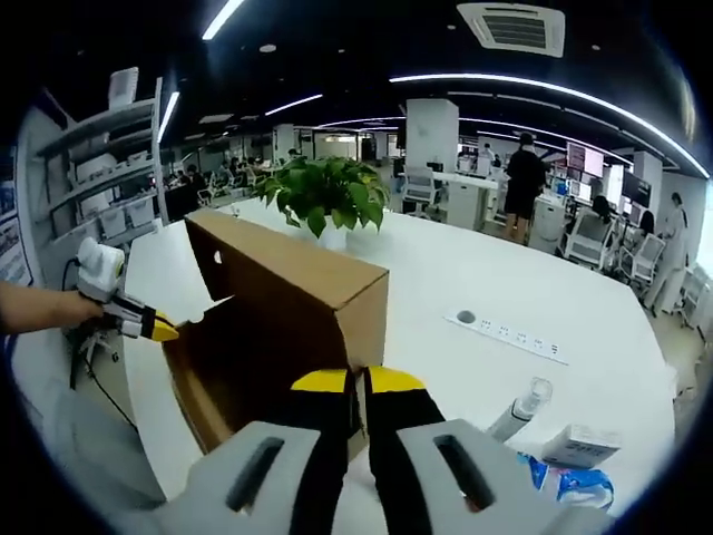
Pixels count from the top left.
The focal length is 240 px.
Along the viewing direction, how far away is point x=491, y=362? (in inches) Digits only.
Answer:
12.8
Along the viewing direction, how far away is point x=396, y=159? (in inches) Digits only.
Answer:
202.7
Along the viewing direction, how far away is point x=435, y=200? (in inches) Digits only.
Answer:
122.6
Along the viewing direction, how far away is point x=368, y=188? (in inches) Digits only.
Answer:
24.3
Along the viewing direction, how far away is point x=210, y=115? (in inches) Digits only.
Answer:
172.2
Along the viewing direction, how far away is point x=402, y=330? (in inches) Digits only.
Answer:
16.4
